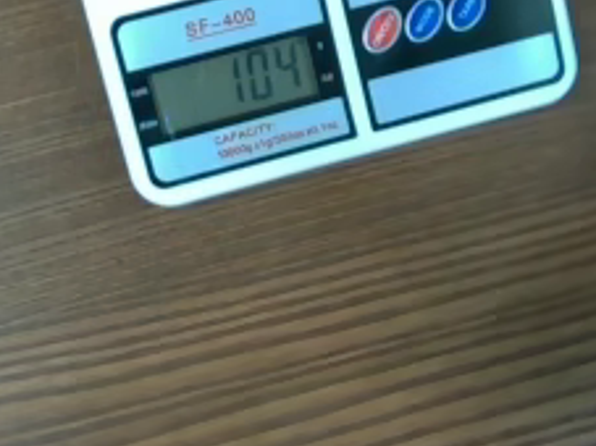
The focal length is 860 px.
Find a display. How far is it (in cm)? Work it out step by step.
Position in the image: (248, 80)
Endpoints: (156, 106), (310, 64)
Size in pixels = sqrt((310 - 156)^2 + (106 - 64)^2) = 160 px
Actual size: about 5.1 cm
Depth = focal length * actual size / size in pixels = 860 * 5.1 / 160 = 27.4 cm
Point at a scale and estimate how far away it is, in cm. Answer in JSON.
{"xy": [311, 40], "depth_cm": 27.2}
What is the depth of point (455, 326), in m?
0.29
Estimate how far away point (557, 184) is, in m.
0.30
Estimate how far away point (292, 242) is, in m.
0.29
